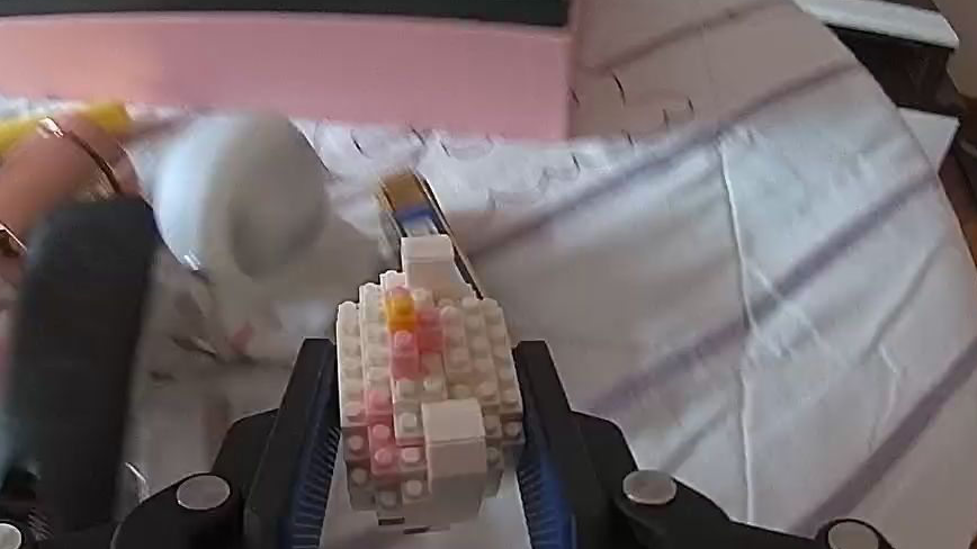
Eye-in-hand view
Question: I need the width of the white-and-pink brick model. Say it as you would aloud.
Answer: Twenty-six millimetres

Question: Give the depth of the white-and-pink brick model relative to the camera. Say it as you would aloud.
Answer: Ninety-seven millimetres

